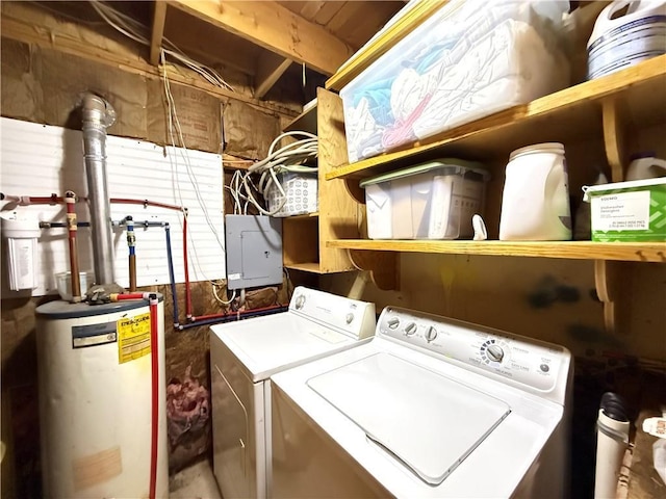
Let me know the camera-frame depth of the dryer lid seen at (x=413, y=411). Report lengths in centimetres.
81.7 cm
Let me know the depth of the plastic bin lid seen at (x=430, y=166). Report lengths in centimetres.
95.5 cm
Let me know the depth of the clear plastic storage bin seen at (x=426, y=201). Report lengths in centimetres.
100.6 cm
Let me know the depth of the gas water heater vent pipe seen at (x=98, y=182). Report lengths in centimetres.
123.0 cm
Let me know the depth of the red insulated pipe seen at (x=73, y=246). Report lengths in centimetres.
118.5 cm
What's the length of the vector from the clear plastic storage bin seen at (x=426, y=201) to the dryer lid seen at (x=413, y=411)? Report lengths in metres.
0.594 m
